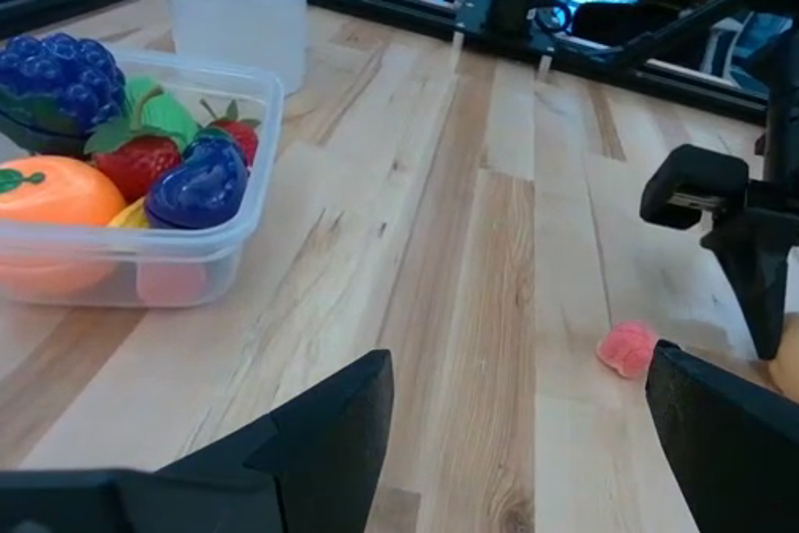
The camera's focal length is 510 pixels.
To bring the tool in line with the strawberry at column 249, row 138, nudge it left.
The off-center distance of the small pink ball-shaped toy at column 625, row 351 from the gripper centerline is 67 mm right.
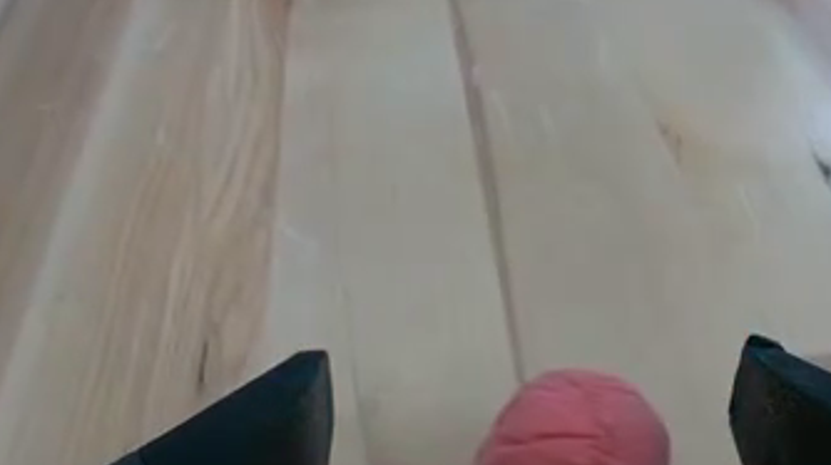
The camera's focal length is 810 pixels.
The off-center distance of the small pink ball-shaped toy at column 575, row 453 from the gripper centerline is 6 mm right.
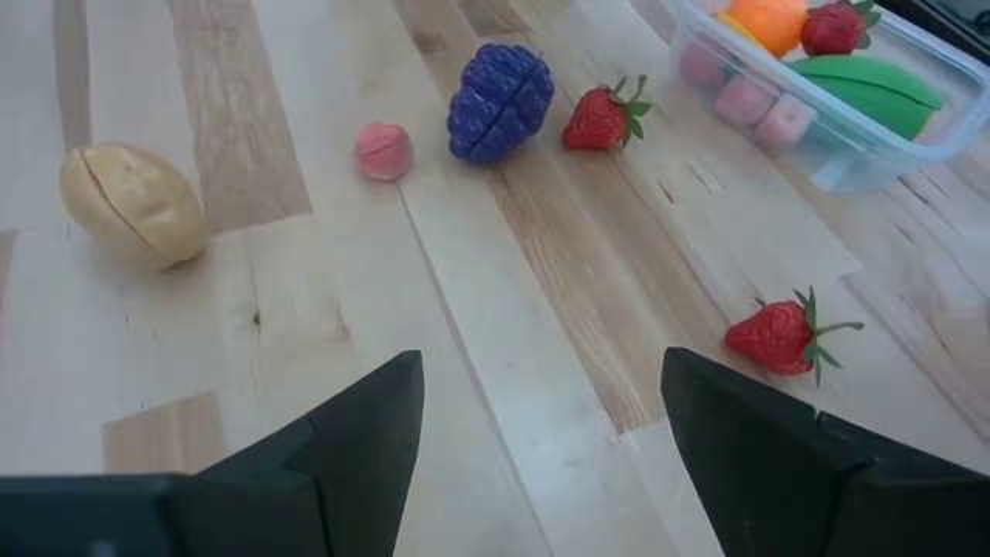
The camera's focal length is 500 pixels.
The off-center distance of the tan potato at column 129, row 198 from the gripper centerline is 149 mm left.
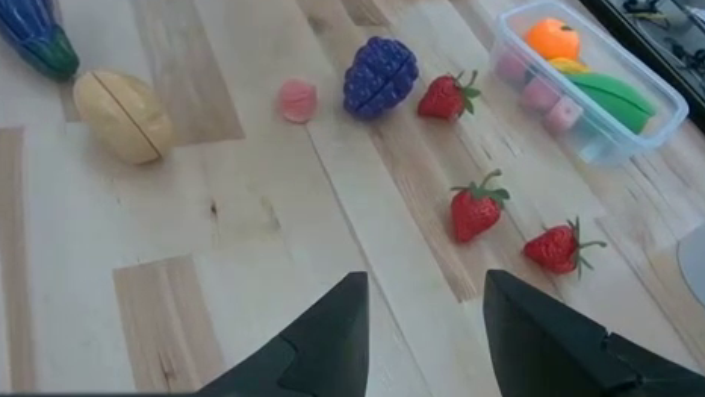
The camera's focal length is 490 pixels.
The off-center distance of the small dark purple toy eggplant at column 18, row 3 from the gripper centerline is 222 mm left.
